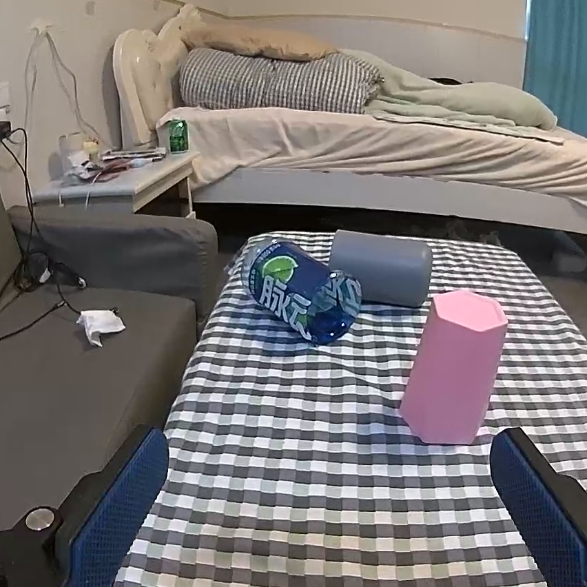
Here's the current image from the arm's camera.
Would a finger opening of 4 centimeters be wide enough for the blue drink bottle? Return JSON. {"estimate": false}
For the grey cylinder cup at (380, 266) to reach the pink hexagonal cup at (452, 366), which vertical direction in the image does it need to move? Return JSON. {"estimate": "down"}
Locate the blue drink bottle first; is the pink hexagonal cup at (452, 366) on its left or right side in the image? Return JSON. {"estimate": "right"}
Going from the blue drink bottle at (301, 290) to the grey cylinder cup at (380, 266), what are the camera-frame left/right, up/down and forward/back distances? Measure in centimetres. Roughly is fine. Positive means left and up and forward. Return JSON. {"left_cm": -7, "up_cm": 3, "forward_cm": 6}
